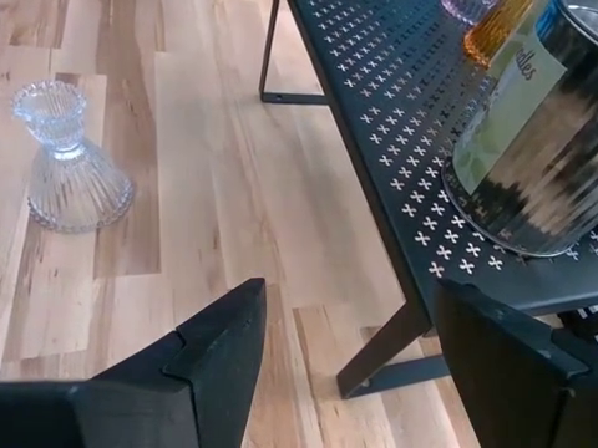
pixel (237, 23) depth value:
52.3 cm
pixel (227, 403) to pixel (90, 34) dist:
49.1 cm
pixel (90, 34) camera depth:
44.5 cm
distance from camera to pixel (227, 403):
7.3 cm
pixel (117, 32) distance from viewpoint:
45.8 cm
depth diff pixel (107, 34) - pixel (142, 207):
12.7 cm
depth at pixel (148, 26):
47.7 cm
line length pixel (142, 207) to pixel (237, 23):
32.0 cm
